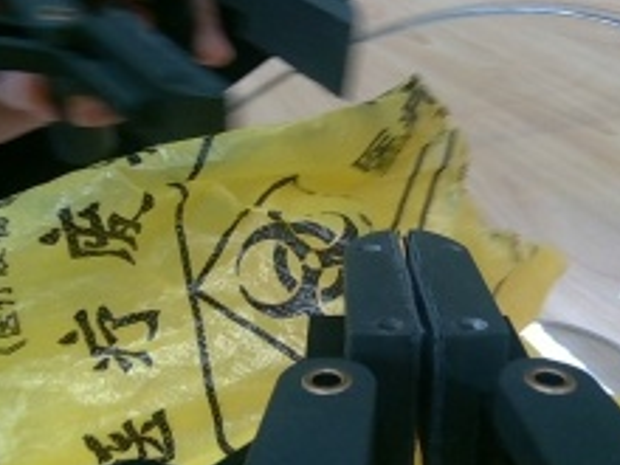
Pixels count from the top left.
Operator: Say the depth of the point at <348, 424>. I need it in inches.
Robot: 2.5 inches from the camera.
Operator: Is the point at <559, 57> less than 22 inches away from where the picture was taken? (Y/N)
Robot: Y
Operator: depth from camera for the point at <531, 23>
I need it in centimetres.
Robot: The depth is 41.3 centimetres.
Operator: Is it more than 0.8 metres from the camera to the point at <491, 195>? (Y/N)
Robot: N
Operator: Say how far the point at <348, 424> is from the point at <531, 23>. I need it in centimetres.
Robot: About 41.4 centimetres, straight-line.
